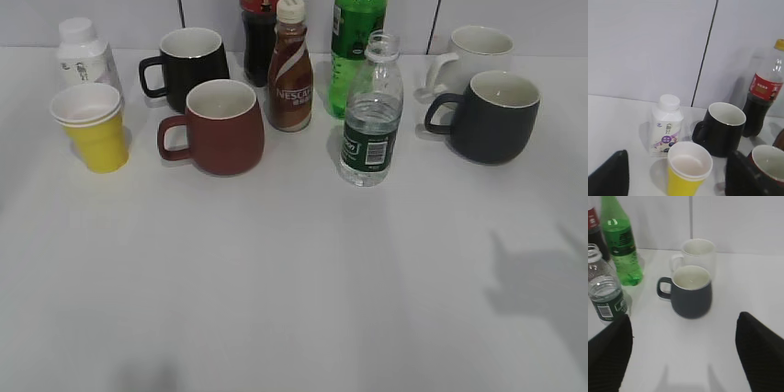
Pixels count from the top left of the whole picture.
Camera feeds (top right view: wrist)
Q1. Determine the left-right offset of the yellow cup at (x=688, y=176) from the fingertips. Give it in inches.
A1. 0.8 to the right

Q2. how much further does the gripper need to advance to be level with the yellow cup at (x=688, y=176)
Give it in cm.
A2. 17.4

